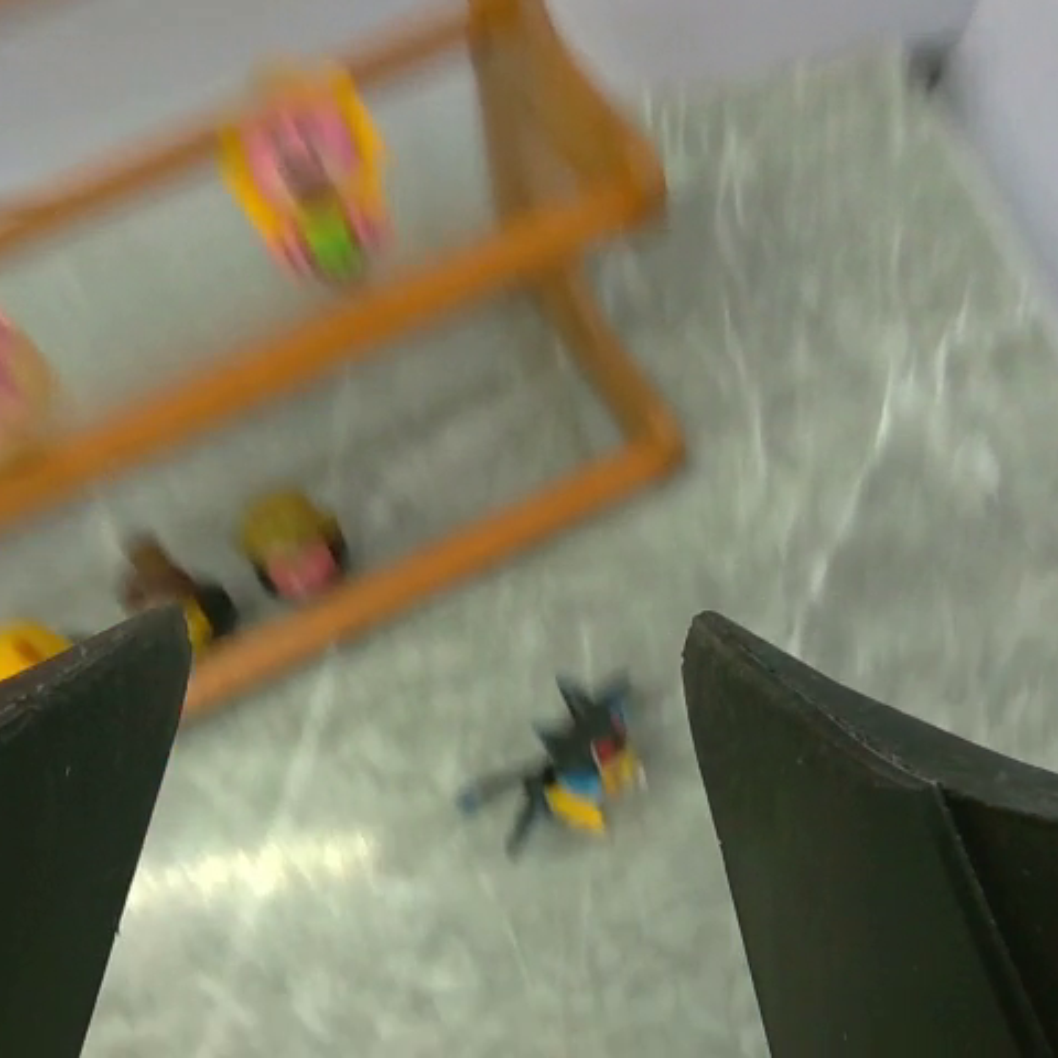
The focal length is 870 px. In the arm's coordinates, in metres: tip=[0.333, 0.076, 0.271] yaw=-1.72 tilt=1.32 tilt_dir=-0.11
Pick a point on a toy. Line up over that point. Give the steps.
Toy: pixel (591, 765)
Where the gripper would land: (540, 819)
Gap right in the image ≈ 0.024 m
Gap up in the image ≈ 0.014 m
Image right, in the arm's axes = (cos(yaw), sin(yaw)) = (cos(-1.72), sin(-1.72)) = (-0.149, -0.989)
Image up, in the arm's axes = (-sin(yaw), cos(yaw)) = (0.989, -0.149)
Move = gap right · image right + gap up · image up = 0.024 · (-0.149, -0.989) + 0.014 · (0.989, -0.149) = (0.010, -0.026) m
New position = tip + move = (0.333, 0.076) + (0.010, -0.026) = (0.343, 0.050) m
Distance to move = √(0.010² + (-0.026)²) = 0.028 m
Lined up already (within 0.02 m)? 0.028 ≥ 0.02, so no
